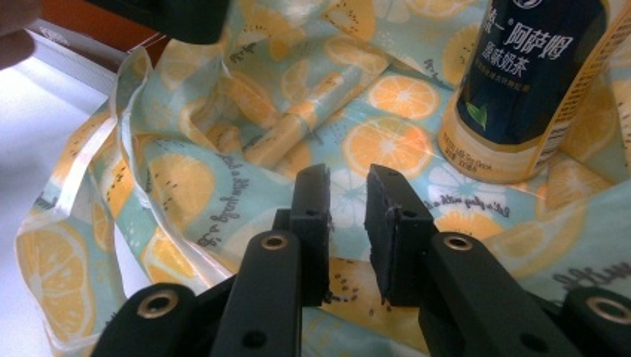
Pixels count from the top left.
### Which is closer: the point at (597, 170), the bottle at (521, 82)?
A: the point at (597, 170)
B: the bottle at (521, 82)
B

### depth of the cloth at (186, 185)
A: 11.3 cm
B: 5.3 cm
A

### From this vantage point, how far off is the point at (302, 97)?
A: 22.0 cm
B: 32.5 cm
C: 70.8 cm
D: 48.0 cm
A

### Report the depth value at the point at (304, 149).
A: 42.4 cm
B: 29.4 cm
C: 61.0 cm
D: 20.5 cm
D

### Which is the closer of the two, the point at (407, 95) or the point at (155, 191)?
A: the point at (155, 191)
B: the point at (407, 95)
A

